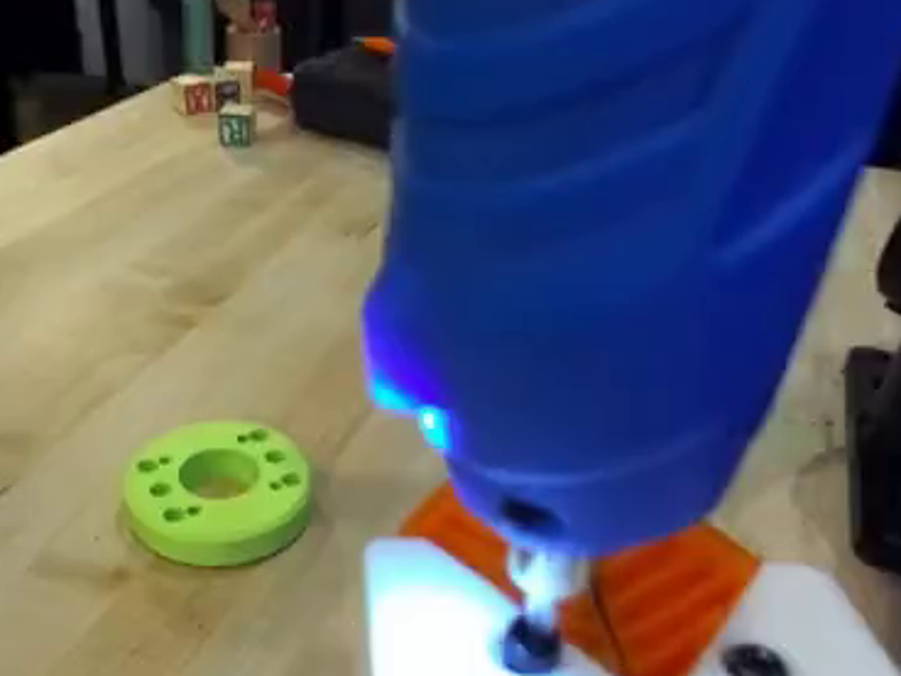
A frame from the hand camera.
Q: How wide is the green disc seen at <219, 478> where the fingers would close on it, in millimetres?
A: 83 mm
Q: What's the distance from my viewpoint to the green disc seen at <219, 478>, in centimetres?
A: 43.4 cm
